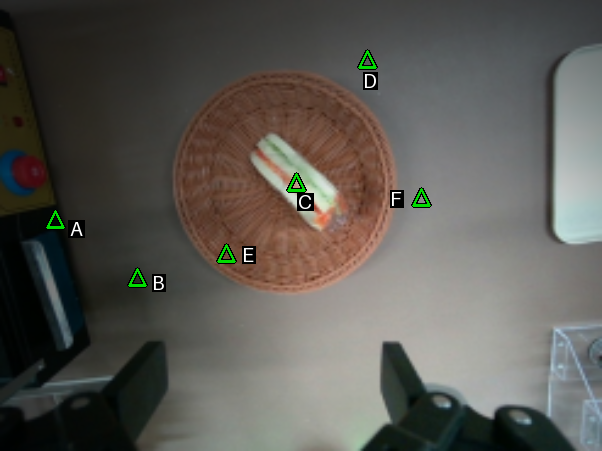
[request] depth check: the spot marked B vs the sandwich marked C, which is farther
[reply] The spot marked B
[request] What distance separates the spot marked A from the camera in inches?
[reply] About 20.8 in
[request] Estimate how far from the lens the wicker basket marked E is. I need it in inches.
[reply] About 20.6 in
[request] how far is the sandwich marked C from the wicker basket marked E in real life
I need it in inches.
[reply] About 6.4 in
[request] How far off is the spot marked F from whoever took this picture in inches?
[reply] About 20.7 in
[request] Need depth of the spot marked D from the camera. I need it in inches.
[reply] About 19.0 in
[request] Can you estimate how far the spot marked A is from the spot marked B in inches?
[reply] About 5.6 in
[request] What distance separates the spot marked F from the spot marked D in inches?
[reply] About 8.0 in
